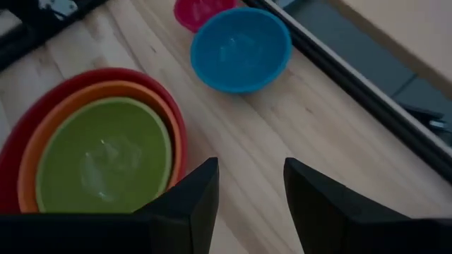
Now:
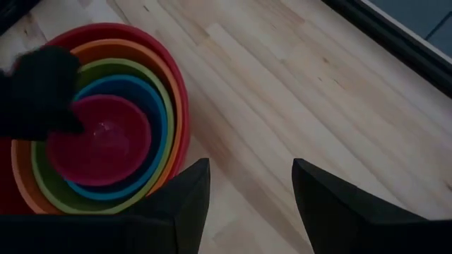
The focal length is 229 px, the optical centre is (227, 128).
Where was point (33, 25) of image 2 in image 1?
[48, 56]
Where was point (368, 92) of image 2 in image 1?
[344, 140]
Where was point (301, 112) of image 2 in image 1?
[285, 154]
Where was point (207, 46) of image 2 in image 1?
[206, 87]
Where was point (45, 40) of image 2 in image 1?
[58, 71]
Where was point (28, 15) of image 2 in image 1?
[44, 47]
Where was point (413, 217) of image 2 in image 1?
on the gripper
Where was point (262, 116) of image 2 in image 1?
[250, 155]
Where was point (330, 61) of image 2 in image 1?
[312, 110]
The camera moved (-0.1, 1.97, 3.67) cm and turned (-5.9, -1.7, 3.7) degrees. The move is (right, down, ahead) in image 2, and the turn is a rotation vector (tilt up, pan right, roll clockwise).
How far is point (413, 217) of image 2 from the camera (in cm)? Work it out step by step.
Same point in image 1: it moves with the camera, so can't triangulate
Depth ~ 5.7 cm
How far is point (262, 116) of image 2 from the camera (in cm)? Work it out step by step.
Same point in image 1: (250, 155)
Lens distortion: small
With the camera's turn undone = (250, 155) rotated by (5.9, 1.7, -3.7) degrees = (258, 130)
Shift in y = 130 - 116 = 14 px
Pixels from centre = 130 - 128 = 2 px
Depth = (focal length * move down - pixels from centre * move ahead) / shift = (229 * 1.97 - 2 * 3.67) / 14 = (451.13 - 7.34) / 14 = 443.79 / 14 = 31.7 cm
